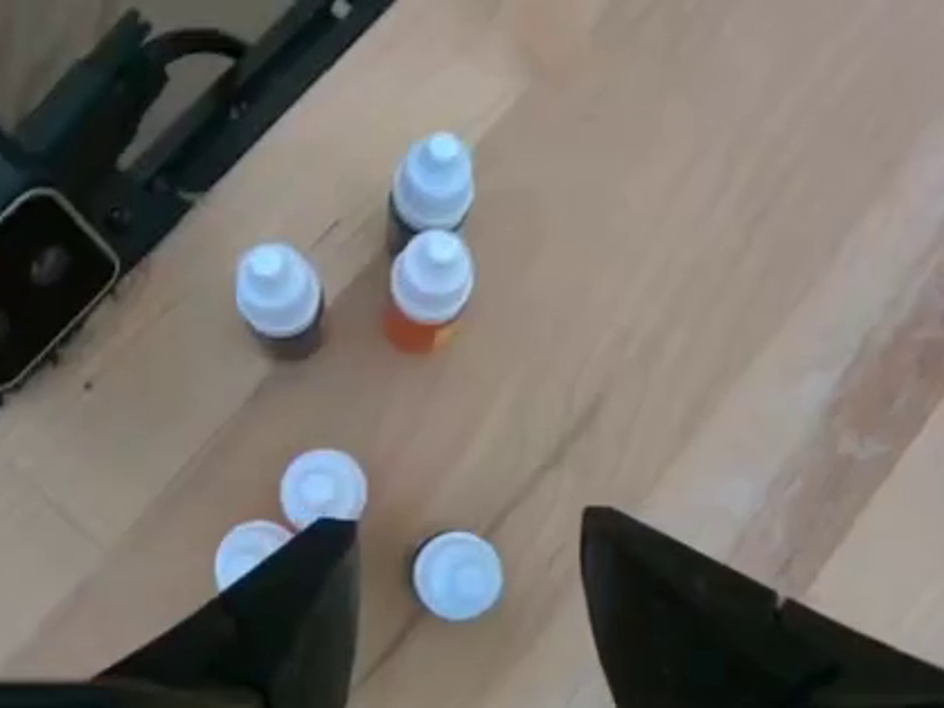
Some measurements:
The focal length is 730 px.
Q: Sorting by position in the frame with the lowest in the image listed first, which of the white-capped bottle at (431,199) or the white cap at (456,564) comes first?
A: the white cap
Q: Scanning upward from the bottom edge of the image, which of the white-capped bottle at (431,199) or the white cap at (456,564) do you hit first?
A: the white cap
